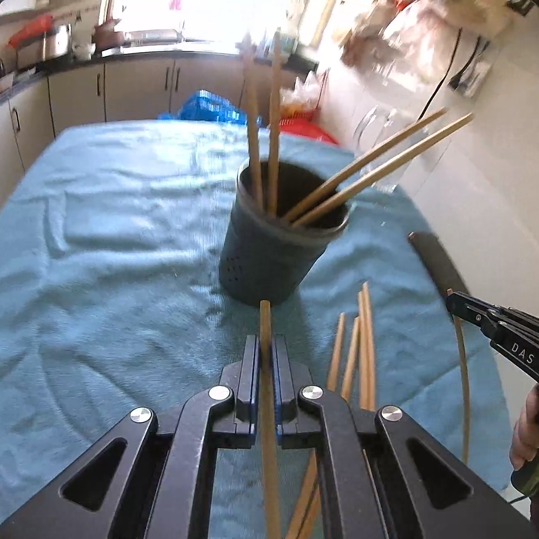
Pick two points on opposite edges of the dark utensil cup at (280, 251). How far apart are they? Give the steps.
Actual size: about 11.3 cm
Opposite edges: (270, 302), (299, 166)
Size in pixels = sqrt((299 - 270)^2 + (302 - 166)^2) = 139 px
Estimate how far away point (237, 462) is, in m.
0.144
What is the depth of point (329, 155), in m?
0.457
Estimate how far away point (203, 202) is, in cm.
28.3
